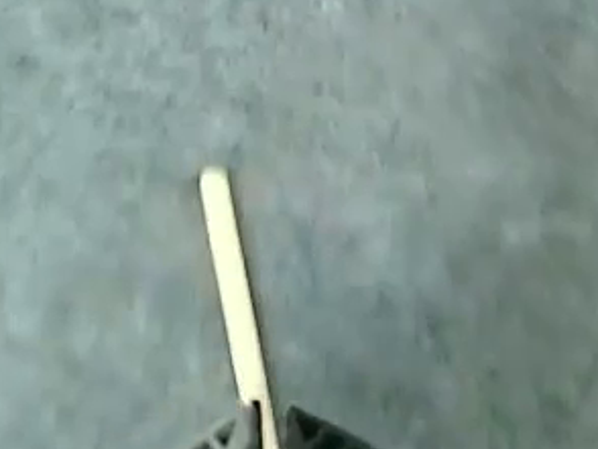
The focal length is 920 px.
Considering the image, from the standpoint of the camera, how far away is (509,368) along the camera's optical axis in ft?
0.639

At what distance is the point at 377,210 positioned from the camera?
0.197 meters

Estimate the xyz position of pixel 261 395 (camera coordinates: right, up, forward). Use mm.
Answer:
(-8, -35, 184)

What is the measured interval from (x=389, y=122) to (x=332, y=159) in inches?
0.60

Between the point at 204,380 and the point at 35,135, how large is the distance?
0.058 m

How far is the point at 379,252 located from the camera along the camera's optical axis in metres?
0.195

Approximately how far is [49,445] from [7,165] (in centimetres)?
5.5

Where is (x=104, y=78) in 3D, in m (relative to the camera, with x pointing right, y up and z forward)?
(-0.038, 0.029, 0.191)

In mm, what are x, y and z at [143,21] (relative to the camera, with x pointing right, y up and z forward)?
(-31, 41, 195)

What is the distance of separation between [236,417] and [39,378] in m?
0.071

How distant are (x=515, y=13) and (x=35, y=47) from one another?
0.103 m

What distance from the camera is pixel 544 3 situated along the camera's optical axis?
21.1 cm

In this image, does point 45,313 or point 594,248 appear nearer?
point 45,313

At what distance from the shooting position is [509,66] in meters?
0.207

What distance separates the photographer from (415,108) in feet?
0.662

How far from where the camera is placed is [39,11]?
19.2 cm

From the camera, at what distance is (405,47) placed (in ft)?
0.669

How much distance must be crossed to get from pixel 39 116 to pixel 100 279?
3.4cm

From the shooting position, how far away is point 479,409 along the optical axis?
0.192 metres
